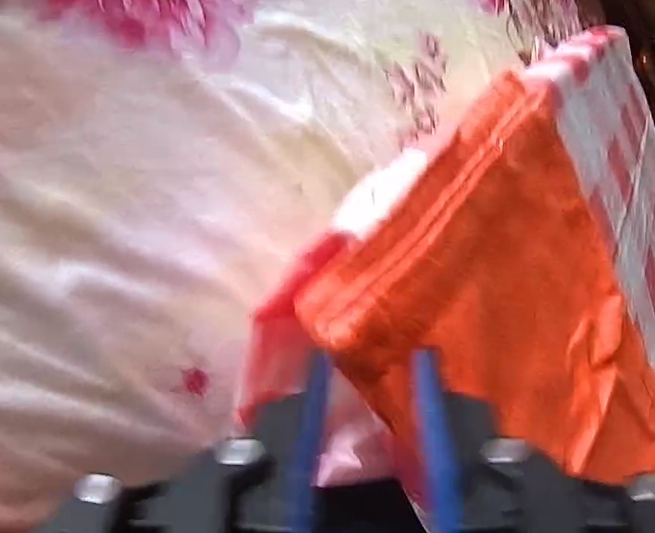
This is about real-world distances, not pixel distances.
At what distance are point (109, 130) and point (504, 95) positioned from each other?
197mm

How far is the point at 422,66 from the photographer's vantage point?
38.8cm

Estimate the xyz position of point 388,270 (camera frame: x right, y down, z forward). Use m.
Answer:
(0.019, 0.001, 0.147)

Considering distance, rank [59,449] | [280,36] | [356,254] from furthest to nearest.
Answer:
[280,36] → [59,449] → [356,254]

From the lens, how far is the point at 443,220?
162 mm

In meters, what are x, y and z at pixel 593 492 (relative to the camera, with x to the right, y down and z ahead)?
(0.047, 0.042, 0.069)

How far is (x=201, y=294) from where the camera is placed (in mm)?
230

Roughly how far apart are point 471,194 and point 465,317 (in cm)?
4.7

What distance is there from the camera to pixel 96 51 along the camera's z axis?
0.201 meters

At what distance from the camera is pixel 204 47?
24.7 cm

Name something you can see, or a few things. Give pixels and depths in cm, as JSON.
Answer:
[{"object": "pants", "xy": [476, 264], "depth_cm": 17.2}, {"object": "floral bedspread", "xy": [33, 87], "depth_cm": 17.9}, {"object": "checked cloth", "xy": [645, 170], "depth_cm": 44.2}]

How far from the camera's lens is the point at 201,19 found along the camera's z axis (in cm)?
24.6

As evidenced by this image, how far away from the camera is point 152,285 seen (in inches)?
8.39

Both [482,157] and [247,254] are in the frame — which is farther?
[247,254]

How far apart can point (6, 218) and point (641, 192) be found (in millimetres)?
518

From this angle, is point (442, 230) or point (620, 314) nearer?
point (442, 230)

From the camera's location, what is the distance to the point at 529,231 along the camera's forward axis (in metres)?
0.205

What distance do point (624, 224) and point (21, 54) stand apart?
0.431 metres
